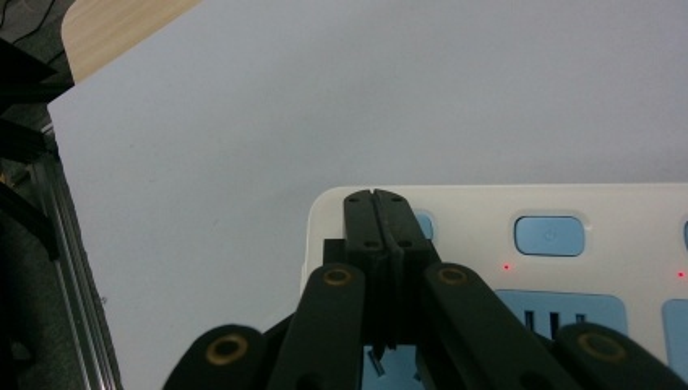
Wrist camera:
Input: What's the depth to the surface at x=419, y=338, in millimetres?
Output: Close to 78 mm.
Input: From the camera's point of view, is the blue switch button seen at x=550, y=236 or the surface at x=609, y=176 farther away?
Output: the surface at x=609, y=176
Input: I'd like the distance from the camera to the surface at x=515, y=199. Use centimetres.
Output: Around 11 cm.
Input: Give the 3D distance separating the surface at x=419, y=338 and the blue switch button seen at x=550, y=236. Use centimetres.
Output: I get 5 cm.
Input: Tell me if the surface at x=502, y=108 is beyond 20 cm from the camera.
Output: nope
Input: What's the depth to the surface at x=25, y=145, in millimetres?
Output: Looks like 1100 mm.
